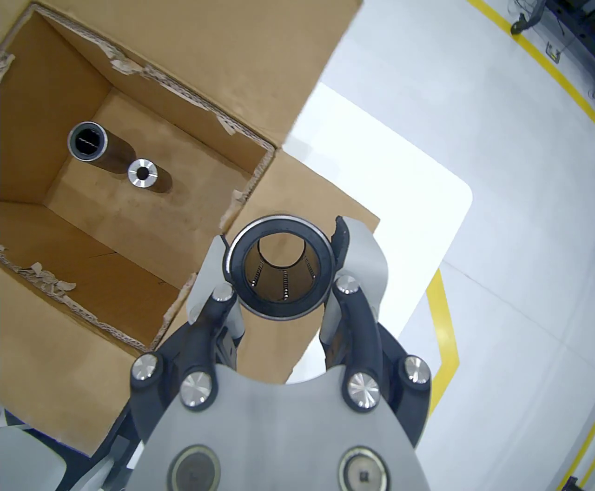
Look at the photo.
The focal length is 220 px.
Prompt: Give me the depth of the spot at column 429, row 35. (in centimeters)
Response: approx. 102.4 centimeters

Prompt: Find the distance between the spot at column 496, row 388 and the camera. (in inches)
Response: approx. 41.4 inches

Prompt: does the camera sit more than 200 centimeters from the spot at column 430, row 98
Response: no

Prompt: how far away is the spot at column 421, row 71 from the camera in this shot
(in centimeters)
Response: approx. 101.3 centimeters

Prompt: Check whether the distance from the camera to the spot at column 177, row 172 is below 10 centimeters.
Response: no

